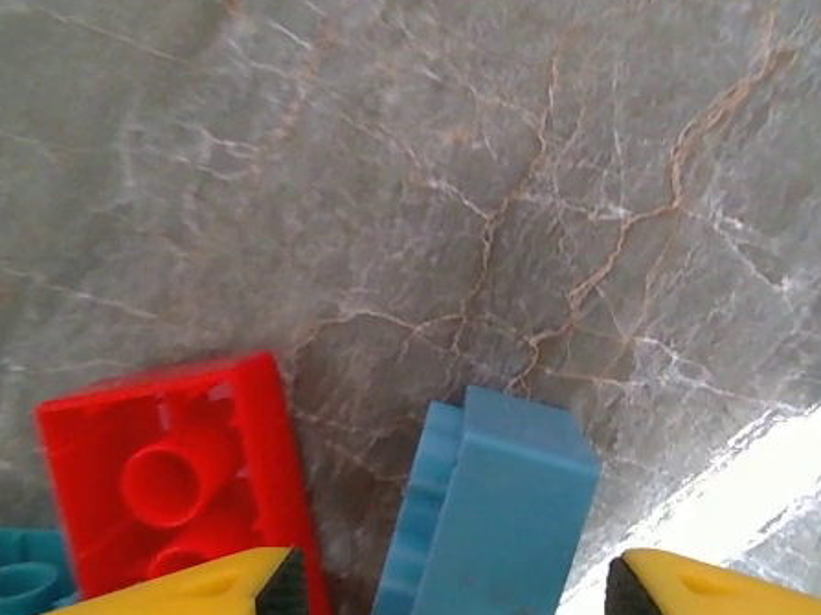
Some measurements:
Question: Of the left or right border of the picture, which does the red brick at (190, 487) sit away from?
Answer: right

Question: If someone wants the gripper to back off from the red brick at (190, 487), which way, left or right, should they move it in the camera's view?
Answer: right

